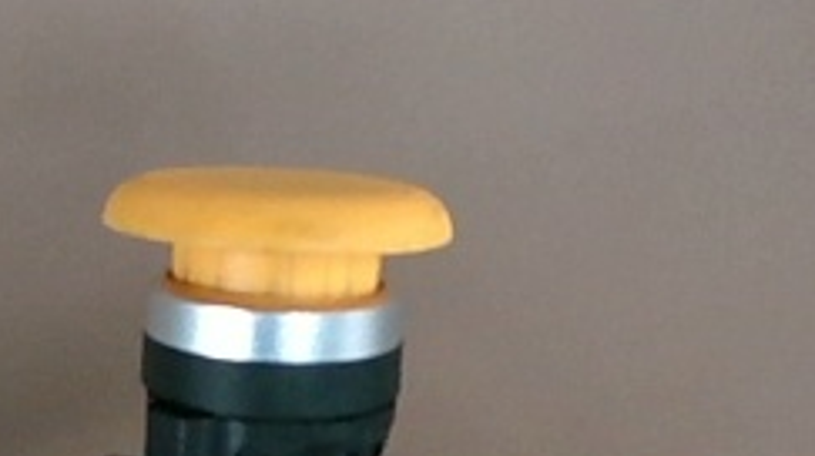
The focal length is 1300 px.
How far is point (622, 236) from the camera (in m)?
0.488
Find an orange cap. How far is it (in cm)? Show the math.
Position in the image: (276, 219)
Edges: (125, 236), (451, 236)
Size in the image = 451 - 125 = 326 px
Actual size ≈ 3.8 cm
Depth = focal length × actual size / size in the image = 1300 × 3.8 / 326 = 15.2 cm
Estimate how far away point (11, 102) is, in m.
0.463
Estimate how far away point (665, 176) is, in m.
0.485
